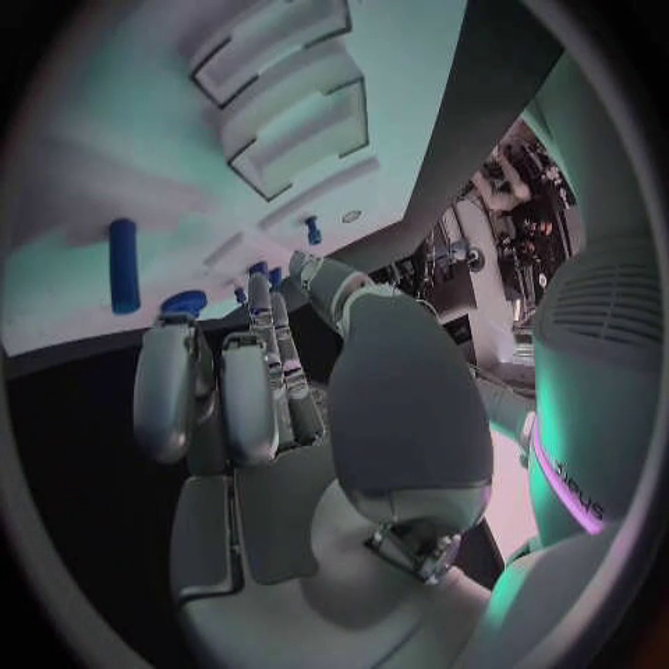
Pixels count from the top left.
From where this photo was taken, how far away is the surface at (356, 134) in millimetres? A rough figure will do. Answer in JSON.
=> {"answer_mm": 77}
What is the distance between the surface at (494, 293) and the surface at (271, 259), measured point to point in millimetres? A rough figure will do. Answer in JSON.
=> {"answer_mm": 3250}
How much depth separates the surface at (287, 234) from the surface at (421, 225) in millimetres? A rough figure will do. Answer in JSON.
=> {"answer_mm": 159}
